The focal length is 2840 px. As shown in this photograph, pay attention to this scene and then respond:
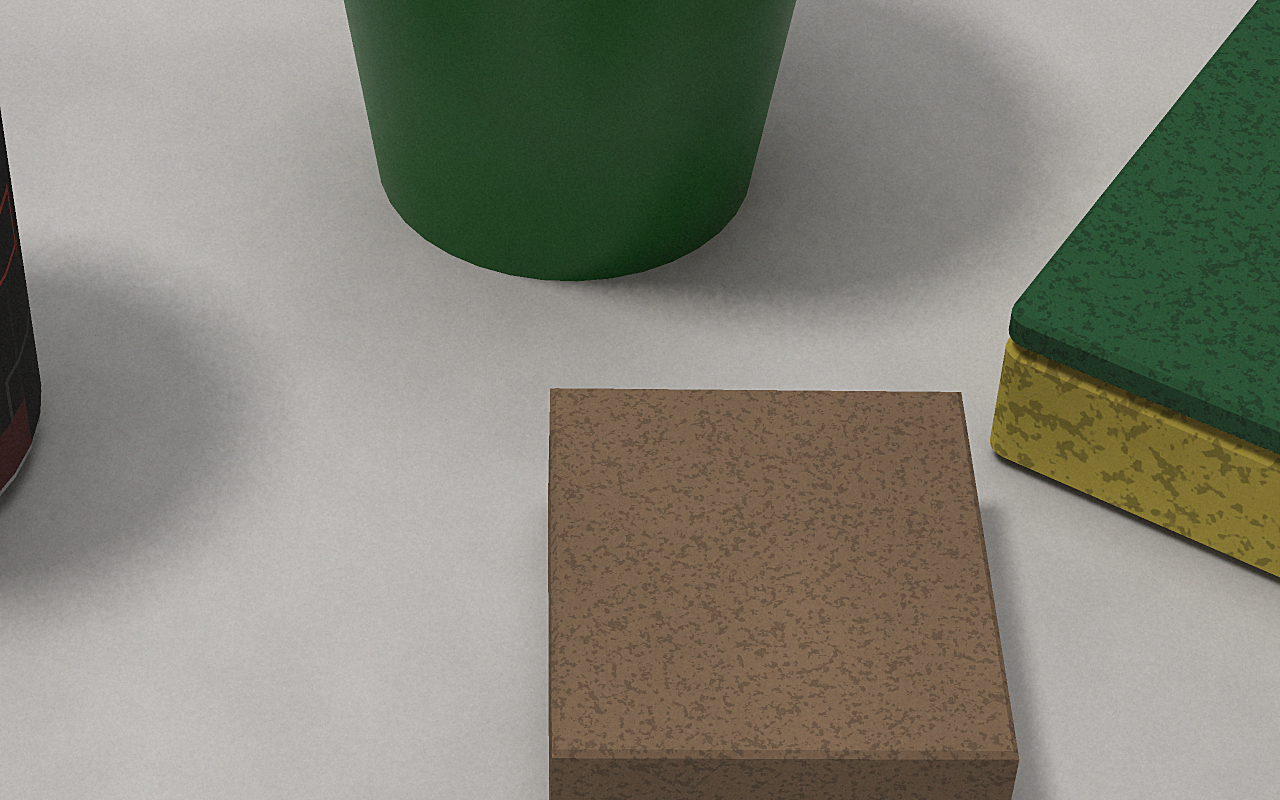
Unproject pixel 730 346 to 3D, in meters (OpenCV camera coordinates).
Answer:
(0.015, -0.009, 0.455)

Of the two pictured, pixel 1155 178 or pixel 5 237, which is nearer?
pixel 5 237

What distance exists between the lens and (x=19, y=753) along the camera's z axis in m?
0.390

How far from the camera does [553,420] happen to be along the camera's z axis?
1.334 ft

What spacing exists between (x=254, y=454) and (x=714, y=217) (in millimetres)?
89

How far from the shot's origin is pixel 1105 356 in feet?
1.356

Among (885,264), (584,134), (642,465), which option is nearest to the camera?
(642,465)

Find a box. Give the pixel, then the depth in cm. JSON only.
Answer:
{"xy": [770, 599], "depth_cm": 38.2}

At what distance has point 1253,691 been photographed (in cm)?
40.6

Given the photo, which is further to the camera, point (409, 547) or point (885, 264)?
point (885, 264)

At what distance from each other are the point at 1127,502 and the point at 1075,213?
7.3 centimetres

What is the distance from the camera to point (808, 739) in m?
0.365

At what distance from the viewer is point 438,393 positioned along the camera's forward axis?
445mm

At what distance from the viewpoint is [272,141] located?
489 millimetres

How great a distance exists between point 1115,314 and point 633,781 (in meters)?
0.108

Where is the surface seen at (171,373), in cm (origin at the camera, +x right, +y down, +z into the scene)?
(-7.4, -0.4, 44.6)

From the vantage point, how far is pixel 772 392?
1.352 feet

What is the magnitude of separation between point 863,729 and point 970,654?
20 millimetres
